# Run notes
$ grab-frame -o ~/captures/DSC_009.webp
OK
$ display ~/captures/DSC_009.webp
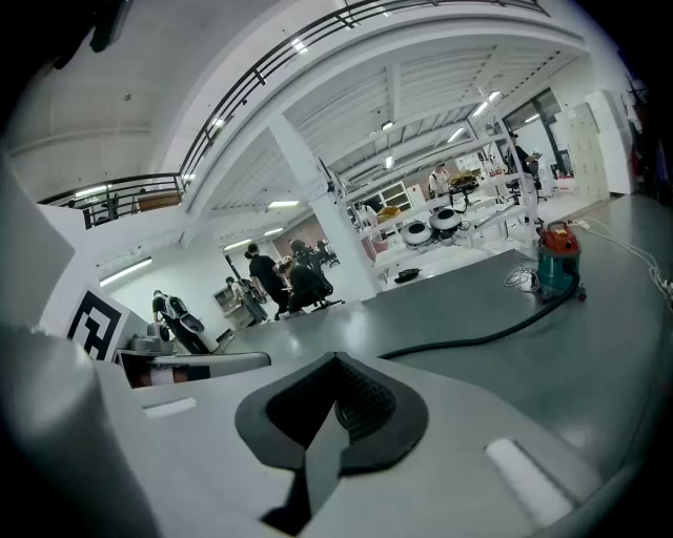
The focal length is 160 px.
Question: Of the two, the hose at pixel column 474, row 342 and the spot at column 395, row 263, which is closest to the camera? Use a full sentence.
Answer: The nearer to the camera, of the hose at pixel column 474, row 342 and the spot at column 395, row 263, is the hose at pixel column 474, row 342.

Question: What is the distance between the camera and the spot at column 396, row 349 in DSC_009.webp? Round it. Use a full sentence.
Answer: The distance between the camera and the spot at column 396, row 349 in DSC_009.webp comes out to 1.0 m.

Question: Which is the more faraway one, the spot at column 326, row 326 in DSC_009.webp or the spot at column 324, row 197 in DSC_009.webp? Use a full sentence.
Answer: Of the pair the spot at column 326, row 326 in DSC_009.webp and the spot at column 324, row 197 in DSC_009.webp, the one farther out is the spot at column 326, row 326 in DSC_009.webp.

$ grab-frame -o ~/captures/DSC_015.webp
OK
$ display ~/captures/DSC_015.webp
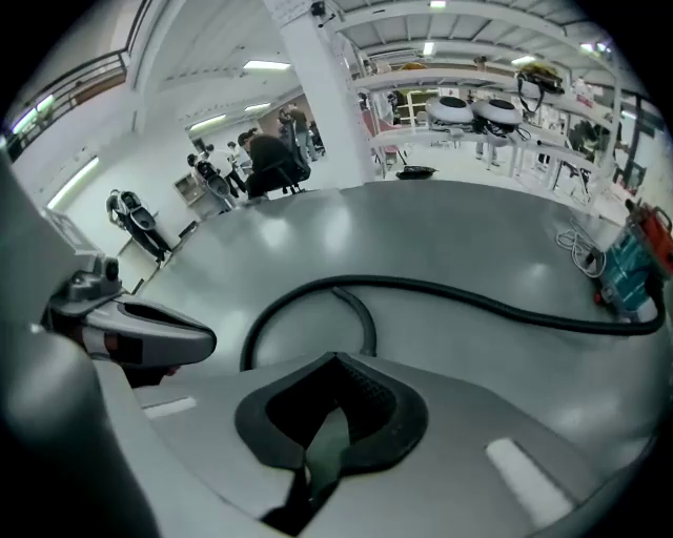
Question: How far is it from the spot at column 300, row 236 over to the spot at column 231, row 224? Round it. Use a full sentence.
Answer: The Euclidean distance from the spot at column 300, row 236 to the spot at column 231, row 224 measures 1.2 m.

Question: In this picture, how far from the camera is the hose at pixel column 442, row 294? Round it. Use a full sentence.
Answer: Seen from the camera, the hose at pixel column 442, row 294 lies at a depth of 0.4 m.

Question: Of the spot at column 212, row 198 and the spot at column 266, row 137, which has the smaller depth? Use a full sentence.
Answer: Of the spot at column 212, row 198 and the spot at column 266, row 137, nearest the camera position is the spot at column 266, row 137.

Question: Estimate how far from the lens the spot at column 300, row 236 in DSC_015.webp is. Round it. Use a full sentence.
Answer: Along the camera's viewing axis, the spot at column 300, row 236 in DSC_015.webp is 0.9 m out.

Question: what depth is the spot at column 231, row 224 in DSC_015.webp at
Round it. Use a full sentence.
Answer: In camera coordinates, the spot at column 231, row 224 in DSC_015.webp has a depth of 1.6 m.

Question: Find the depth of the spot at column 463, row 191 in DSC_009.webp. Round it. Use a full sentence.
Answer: From where the picture was taken, the spot at column 463, row 191 in DSC_009.webp is about 1.2 m away.

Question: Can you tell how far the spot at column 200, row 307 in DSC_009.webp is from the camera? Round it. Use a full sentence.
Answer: Looking through the camera, the spot at column 200, row 307 in DSC_009.webp is about 2.9 m away.

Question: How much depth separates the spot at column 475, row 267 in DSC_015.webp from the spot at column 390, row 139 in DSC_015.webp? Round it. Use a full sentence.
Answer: The additional distance from the camera to the spot at column 390, row 139 in DSC_015.webp, beyond the spot at column 475, row 267 in DSC_015.webp, is 0.4 m.

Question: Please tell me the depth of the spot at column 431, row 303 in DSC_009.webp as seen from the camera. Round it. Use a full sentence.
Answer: The spot at column 431, row 303 in DSC_009.webp is at a depth of 1.2 m.

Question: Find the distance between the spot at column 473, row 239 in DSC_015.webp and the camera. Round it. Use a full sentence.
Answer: In camera coordinates, the spot at column 473, row 239 in DSC_015.webp has a depth of 0.6 m.

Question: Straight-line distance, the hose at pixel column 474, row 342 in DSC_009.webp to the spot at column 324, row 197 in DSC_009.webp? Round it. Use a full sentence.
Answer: A string stretched from the hose at pixel column 474, row 342 in DSC_009.webp to the spot at column 324, row 197 in DSC_009.webp would measure 1.7 m.

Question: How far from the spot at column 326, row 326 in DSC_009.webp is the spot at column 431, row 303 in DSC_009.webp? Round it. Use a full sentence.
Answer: The actual distance between the spot at column 431, row 303 in DSC_009.webp and the spot at column 326, row 326 in DSC_009.webp is close to 1.1 m.

